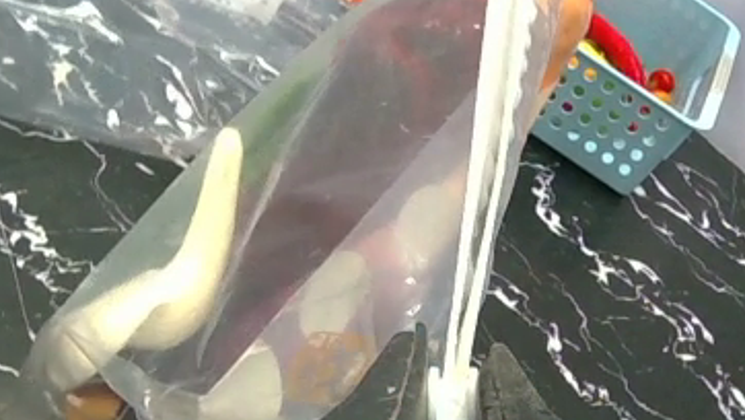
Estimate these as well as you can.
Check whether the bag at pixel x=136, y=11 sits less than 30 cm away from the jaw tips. no
